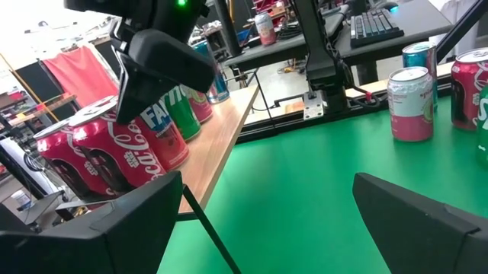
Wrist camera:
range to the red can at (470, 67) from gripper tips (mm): 435
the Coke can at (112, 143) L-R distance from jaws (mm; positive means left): 156
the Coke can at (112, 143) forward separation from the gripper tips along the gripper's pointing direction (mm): 153
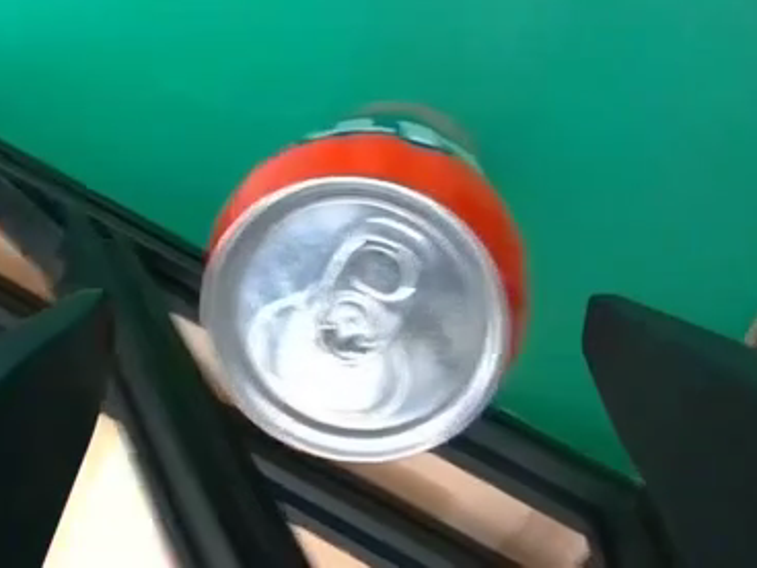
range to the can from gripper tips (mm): 9
